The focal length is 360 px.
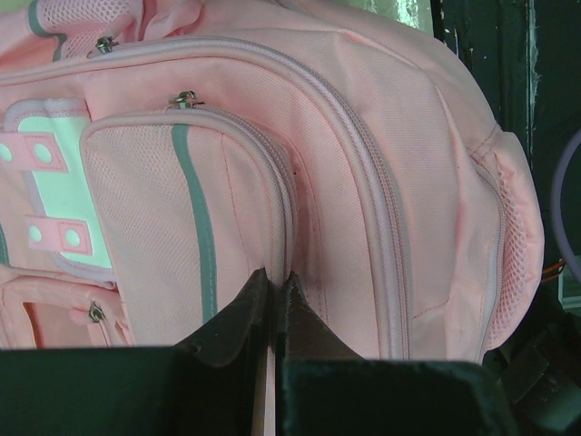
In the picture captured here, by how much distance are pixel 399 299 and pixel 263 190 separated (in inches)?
2.90

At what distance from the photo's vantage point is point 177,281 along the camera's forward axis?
0.167 metres

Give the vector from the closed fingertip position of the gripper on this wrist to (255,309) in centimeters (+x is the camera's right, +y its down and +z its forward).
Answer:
(-0.3, 0.0, -4.9)

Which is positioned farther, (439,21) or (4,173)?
(439,21)

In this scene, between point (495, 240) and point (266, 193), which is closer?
point (266, 193)

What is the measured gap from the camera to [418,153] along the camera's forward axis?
0.506ft

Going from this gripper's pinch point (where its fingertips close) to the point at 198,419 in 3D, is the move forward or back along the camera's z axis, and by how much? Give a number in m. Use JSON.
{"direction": "back", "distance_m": 0.106}

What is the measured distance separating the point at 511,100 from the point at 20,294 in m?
0.389

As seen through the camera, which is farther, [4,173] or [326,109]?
[4,173]

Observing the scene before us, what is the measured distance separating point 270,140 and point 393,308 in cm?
8.7

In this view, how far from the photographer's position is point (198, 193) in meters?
0.152

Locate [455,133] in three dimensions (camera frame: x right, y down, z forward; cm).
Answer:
(7.1, -3.9, 15.7)

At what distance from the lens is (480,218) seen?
167 millimetres

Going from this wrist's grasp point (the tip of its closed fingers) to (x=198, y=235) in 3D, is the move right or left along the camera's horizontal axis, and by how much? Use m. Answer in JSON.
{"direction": "left", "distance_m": 0.036}

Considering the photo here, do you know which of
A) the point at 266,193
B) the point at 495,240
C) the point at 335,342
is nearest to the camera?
the point at 335,342

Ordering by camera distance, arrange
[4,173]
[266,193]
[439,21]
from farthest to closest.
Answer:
[439,21], [4,173], [266,193]

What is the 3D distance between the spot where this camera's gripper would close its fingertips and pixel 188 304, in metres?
0.050

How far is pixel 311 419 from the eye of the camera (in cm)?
2.9

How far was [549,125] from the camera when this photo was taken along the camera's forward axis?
282mm

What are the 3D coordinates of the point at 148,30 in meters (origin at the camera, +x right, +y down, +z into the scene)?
(-0.085, -0.109, 0.201)

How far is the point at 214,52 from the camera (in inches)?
6.21

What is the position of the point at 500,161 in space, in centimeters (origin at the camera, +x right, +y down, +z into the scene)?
(10.5, -3.1, 18.1)

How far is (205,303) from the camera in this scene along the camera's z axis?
6.45 inches

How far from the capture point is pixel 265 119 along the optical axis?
15.6cm

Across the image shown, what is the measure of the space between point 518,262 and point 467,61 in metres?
0.174

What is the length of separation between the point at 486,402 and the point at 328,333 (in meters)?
0.054

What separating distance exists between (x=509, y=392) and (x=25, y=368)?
0.291 m
